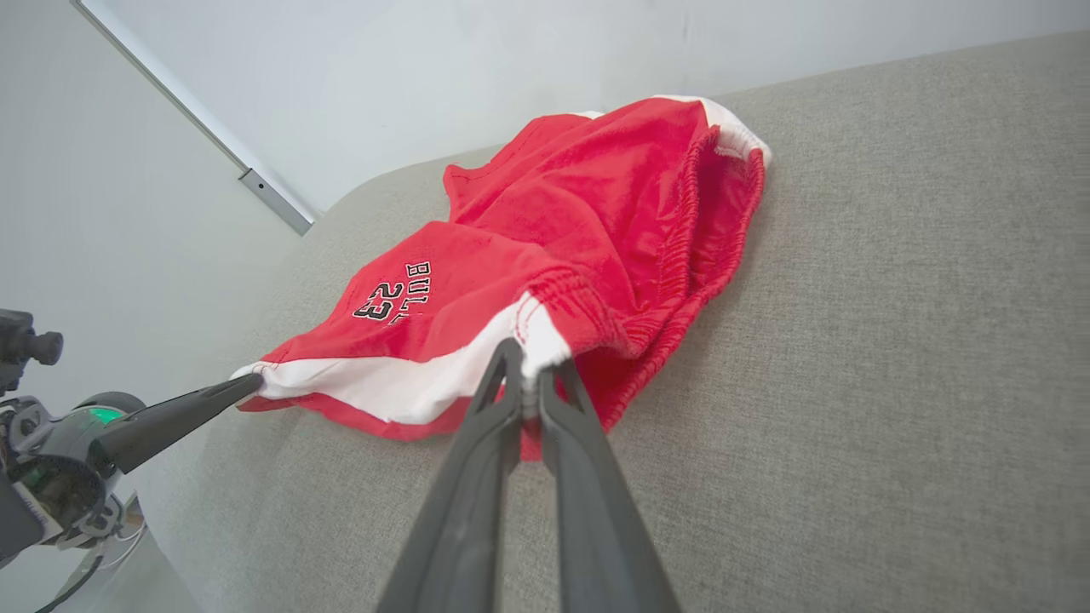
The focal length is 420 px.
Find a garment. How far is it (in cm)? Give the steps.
Location: (645, 222)
Endpoints: (385, 436), (723, 109)
Span in pixels = sqrt((723 - 385)**2 + (436 - 109)**2) = 470 px
Physical span ~ 25.8 cm
Distance from the camera = focal length * physical span / span in pixels = 420 * 25.8 / 470 = 23.1 cm
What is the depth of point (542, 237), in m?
0.242
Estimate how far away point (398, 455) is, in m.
0.216
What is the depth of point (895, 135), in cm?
20.1
